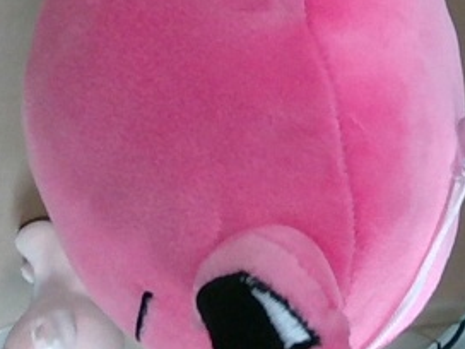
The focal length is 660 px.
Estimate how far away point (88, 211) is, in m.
0.174
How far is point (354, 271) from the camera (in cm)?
15.9
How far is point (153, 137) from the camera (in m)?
0.166
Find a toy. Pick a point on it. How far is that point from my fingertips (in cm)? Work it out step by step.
Where the fingertips would meet: pixel (281, 348), depth ≈ 16.4 cm
Toy: pixel (258, 151), depth ≈ 16.1 cm
Forward = object depth - fingertip depth = 16.1 - 16.4 = -0.3 cm
Right of the fingertips ≈ -0.5 cm
Down from the fingertips ≈ -4.9 cm
Distance = √(forward² + right² + down²) = √((-0.3)² + (-0.5)² + (-4.9)²) = 4.9 cm
